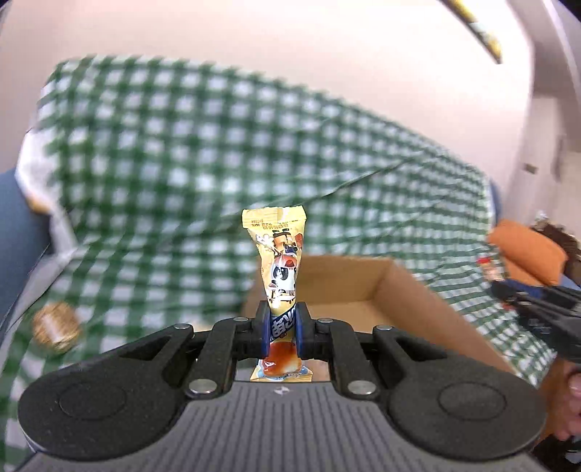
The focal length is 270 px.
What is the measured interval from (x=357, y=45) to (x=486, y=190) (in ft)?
3.204

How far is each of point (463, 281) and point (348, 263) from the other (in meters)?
0.669

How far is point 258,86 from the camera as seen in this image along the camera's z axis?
0.571 m

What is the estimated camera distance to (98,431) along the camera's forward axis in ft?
0.115

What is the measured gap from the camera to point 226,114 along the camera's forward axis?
55.4 cm

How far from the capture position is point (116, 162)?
1.481 feet

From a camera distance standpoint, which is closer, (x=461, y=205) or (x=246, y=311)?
(x=246, y=311)

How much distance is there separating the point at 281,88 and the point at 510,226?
135.9 cm

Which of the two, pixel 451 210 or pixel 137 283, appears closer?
pixel 137 283

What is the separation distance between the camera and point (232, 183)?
58.5 cm

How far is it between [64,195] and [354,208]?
719 millimetres

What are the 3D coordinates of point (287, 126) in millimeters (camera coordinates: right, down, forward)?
(8, -285, 614)

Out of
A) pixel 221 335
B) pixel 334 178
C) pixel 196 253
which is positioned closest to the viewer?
pixel 221 335

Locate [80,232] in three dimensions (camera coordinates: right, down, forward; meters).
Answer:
(-0.446, -0.024, 0.469)

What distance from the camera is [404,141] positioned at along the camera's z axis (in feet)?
2.584

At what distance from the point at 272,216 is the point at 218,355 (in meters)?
0.105

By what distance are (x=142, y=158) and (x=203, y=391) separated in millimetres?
528

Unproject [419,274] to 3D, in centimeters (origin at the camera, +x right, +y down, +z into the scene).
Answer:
(44.0, 10.1, 79.1)

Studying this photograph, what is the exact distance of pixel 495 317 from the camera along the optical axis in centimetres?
64.8

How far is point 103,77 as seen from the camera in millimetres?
415

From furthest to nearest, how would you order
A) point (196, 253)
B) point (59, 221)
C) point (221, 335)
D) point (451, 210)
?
point (451, 210) → point (196, 253) → point (59, 221) → point (221, 335)

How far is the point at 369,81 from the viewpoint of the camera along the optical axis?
2.401ft

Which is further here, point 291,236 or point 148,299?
point 148,299
